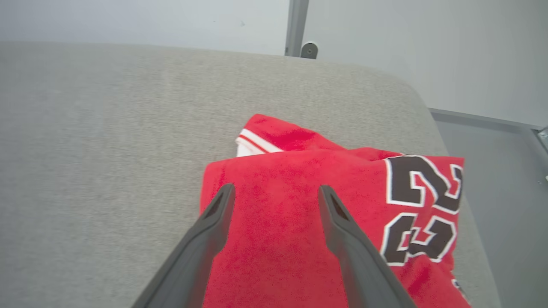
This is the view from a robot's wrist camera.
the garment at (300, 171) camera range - 17.5 centimeters.
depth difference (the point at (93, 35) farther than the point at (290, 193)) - 32.2 centimeters.
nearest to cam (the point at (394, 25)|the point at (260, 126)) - The point at (260, 126).
